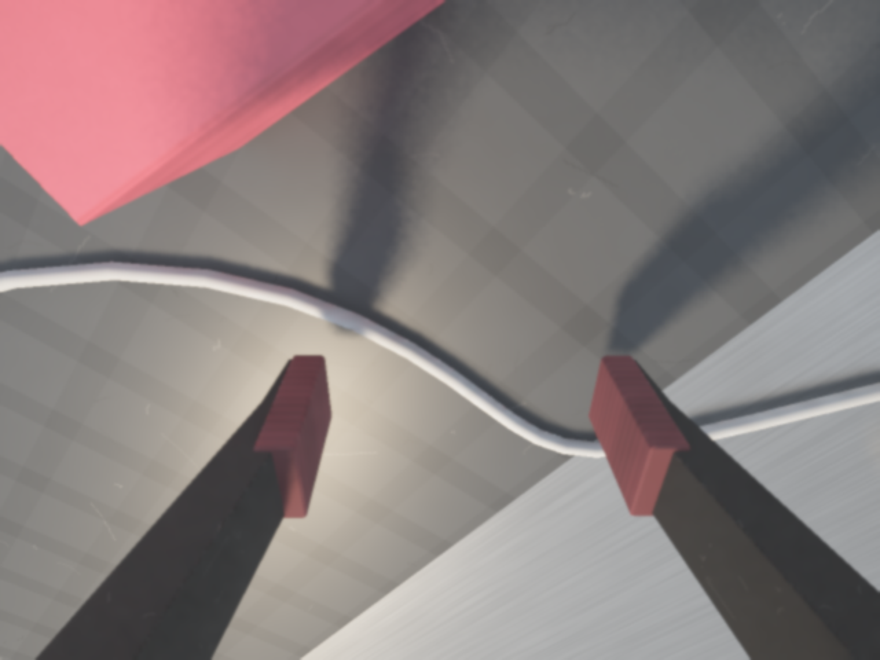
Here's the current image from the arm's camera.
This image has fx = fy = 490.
**Question:** What's the sideways correction so the jaws line up with the point at [539, 410]? Report lengths in inches. Answer in JSON. Use signs: + is right.
**Answer:** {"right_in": 1.0}

**Question:** What movement along the gripper's own three axes takes its tips to the point at [304, 305]? Report lengths in inches. Answer in JSON. Use signs: + is right and up and forward.
**Answer:** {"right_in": -1.7, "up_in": 0.7, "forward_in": 0.6}

**Question:** How far off is the point at [674, 21] from the hand's fingertips? Report lengths in inches. Answer in JSON.
**Answer:** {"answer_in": 3.7}

**Question:** Am I supposed to move up or down in my camera frame to point at the point at [539, 410]? Answer in JSON.
**Answer:** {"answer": "down"}

**Question:** From the fingertips, how far forward (along the gripper axis) is the point at [539, 410]? Report lengths in inches. Answer in JSON.
**Answer:** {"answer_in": 0.6}

